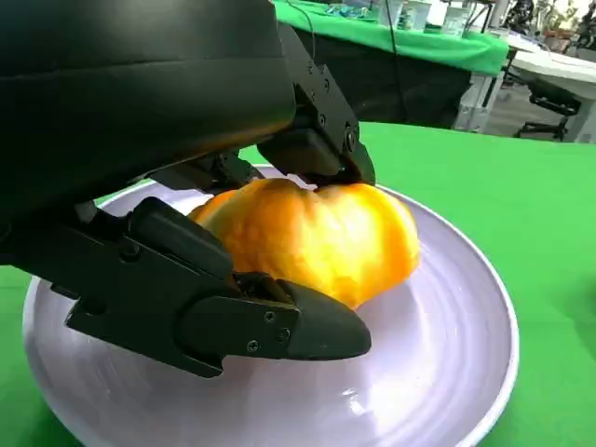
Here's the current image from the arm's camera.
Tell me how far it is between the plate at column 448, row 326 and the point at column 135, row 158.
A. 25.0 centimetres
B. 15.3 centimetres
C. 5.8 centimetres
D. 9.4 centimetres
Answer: B
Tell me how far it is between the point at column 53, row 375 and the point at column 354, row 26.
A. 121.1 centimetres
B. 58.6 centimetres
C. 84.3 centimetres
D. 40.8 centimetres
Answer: C
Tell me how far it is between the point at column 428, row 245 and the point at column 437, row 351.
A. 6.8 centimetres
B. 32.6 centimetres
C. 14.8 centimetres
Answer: A
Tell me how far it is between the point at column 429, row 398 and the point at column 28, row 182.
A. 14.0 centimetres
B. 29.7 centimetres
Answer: A
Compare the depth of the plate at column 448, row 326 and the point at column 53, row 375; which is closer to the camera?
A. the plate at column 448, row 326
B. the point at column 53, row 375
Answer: B
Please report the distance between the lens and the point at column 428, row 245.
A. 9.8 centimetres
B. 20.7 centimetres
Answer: B
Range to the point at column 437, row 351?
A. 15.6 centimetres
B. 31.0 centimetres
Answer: A
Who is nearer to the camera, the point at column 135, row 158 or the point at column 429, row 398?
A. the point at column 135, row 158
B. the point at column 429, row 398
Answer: A
